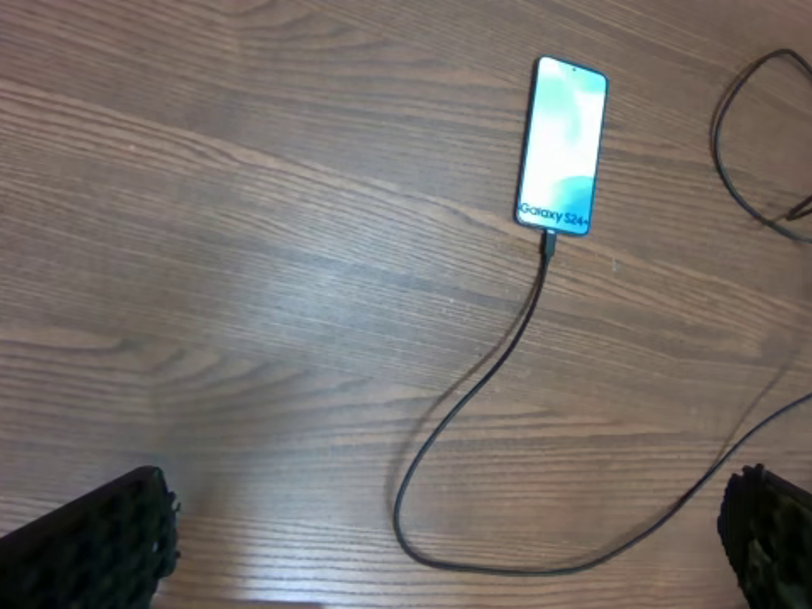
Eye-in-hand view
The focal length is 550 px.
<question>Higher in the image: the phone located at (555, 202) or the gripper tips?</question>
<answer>The phone located at (555, 202) is higher in the image.</answer>
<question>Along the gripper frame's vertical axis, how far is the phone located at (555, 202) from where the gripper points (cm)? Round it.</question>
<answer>You'd move 6 cm down.</answer>
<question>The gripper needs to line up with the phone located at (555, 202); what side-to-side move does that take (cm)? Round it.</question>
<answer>11 cm right, more or less.</answer>
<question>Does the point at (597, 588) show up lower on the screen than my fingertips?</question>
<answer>Yes.</answer>
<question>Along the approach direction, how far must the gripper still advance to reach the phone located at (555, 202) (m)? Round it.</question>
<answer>0.42 m forward.</answer>
